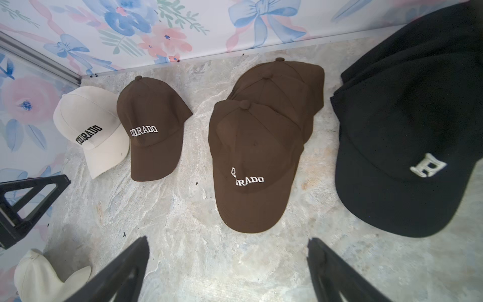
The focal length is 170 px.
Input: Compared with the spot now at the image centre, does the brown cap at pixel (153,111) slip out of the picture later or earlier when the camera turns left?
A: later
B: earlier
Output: A
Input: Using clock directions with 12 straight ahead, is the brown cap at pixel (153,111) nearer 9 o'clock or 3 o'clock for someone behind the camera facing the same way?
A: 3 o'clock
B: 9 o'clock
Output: B
